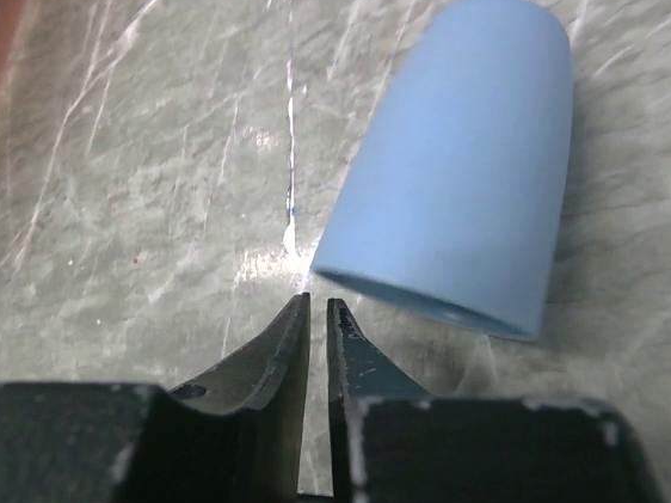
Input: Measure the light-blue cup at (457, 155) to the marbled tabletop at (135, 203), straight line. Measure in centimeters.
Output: approx. 20.4 cm
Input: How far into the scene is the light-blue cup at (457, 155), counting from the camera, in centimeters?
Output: approx. 13.0 cm
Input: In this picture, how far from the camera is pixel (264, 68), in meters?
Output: approx. 0.252 m
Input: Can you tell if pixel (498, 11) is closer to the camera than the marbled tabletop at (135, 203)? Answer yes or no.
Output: yes
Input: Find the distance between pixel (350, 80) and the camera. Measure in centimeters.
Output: approx. 23.1 cm
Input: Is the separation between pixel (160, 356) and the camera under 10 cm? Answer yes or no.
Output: no
